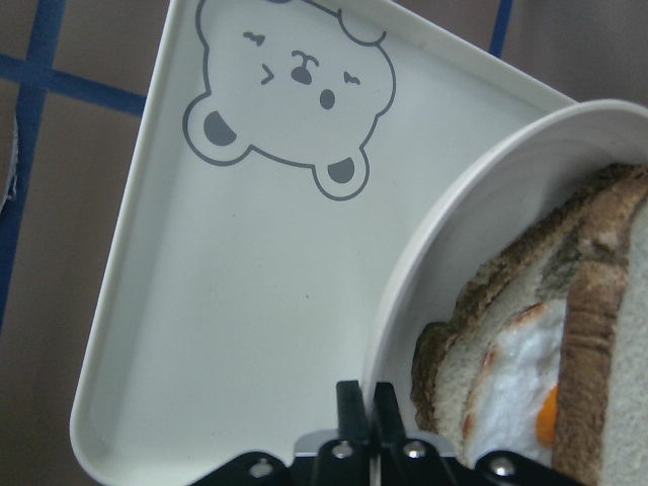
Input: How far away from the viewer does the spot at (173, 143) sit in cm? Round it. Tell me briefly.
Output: That's 22 centimeters.
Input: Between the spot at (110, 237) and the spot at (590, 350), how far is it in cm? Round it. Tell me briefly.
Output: 20 centimeters or so.
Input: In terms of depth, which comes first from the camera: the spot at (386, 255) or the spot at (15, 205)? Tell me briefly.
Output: It's the spot at (15, 205).
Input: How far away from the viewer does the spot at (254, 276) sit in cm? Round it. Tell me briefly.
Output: 25 centimeters or so.
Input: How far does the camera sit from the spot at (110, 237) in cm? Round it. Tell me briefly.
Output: Looks like 22 centimeters.
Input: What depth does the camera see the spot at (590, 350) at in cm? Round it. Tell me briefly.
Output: The depth is 15 centimeters.
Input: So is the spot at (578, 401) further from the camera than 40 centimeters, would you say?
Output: no
